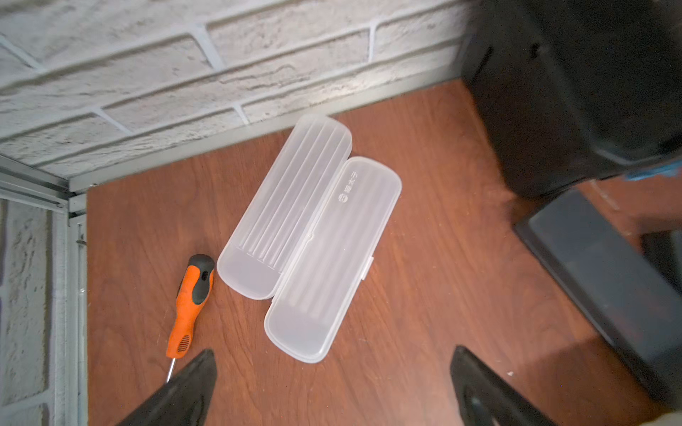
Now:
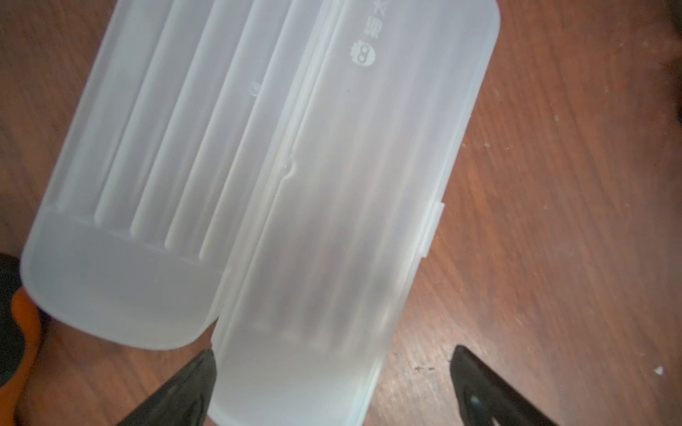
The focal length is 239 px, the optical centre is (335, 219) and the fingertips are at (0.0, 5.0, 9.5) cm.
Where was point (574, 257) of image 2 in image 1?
[451, 295]
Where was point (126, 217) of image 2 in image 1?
[252, 248]
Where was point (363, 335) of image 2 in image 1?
[335, 314]
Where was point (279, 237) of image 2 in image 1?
[304, 263]
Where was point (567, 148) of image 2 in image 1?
[446, 239]
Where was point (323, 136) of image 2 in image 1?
[326, 226]
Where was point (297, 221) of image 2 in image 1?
[312, 258]
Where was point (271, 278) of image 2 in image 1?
[298, 280]
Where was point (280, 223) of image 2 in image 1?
[305, 257]
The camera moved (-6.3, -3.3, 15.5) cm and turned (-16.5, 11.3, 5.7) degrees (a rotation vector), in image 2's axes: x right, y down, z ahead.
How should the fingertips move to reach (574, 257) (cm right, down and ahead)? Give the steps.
Same point in image 1: (451, 295)
Lens distortion: small
Corrected for the turn = (451, 295) rotated by (16.5, -11.3, -5.7) degrees = (397, 213)
Disparity in x = 397 - 574 = -177 px
Pixels from centre = 397 - 335 = 62 px
Depth = (focal length * move right - pixels from centre * move ahead) / disparity = (239 * (-6.3) - 62 * 15.5) / (-177) = (-1505.7 - 961) / (-177) = -2466.7 / (-177) = 13.9 cm
Right of the camera = (x - centre x) * depth / focal length = (574 - 335) * 13.9 / 239 = 13.9 cm
Down from the camera = (y - centre y) * depth / focal length = (257 - 219) * 13.9 / 239 = 2.2 cm
Offset = (right, down, depth) - fingertips = (13.9, 2.2, 13.9) - (0.0, 5.0, 9.5) = (13.9, -2.8, 4.4) cm
Would closing now pinch that exact spot? no
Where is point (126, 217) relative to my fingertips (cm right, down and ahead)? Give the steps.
Same point in image 1: (252, 248)
Lens distortion: small
Corrected for the turn = (252, 248) rotated by (16.5, -11.3, -5.7) degrees = (194, 190)
Disparity in x = 194 - 126 = 68 px
Pixels from centre = 194 - 335 = -141 px
Depth = (focal length * move right - pixels from centre * move ahead) / disparity = (239 * (-6.3) - (-141) * 15.5) / 68 = (-1505.7 - (-2185.5)) / 68 = 679.8 / 68 = 10.0 cm
Right of the camera = (x - centre x) * depth / focal length = (126 - 335) * 10.0 / 239 = -8.7 cm
Down from the camera = (y - centre y) * depth / focal length = (217 - 219) * 10.0 / 239 = -0.1 cm
Offset = (right, down, depth) - fingertips = (-8.7, -0.1, 10.0) - (0.0, 5.0, 9.5) = (-8.7, -5.1, 0.5) cm
Would closing now pinch that exact spot? no
